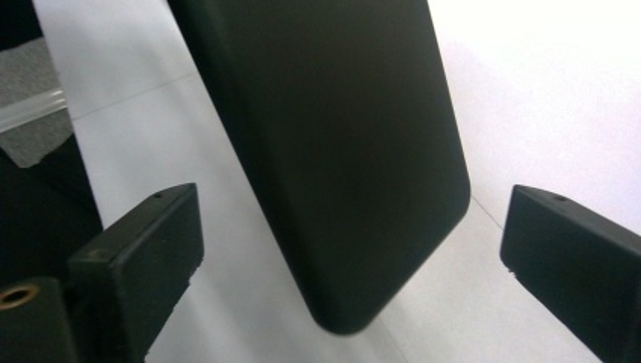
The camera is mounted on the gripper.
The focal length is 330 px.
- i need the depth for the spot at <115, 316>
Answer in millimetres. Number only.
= 61
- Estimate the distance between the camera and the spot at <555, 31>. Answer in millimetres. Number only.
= 282
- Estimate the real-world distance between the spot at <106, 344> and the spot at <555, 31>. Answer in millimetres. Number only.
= 366
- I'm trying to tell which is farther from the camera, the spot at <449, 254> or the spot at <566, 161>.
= spot at <566, 161>
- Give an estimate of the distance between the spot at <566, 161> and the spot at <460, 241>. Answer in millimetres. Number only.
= 100
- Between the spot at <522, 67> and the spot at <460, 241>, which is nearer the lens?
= spot at <460, 241>
